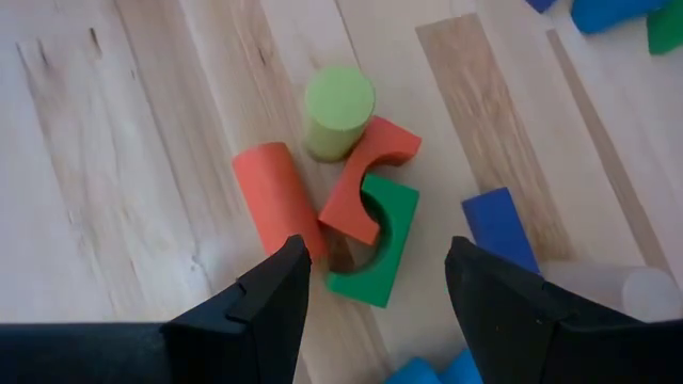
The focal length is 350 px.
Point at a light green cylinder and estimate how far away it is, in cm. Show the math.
Pixel: (339, 91)
Edge pixels: (307, 113), (370, 115)
Span in the image = √((370 - 307)² + (115 - 113)²) = 63 px
Physical span ≈ 2.6 cm
Depth = focal length × physical span / span in the image = 350 × 2.6 / 63 = 14.4 cm
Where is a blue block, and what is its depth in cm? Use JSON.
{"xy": [496, 228], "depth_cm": 19.3}
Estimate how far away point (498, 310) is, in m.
0.075
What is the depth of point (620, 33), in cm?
24.2
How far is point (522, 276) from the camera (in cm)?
7.6
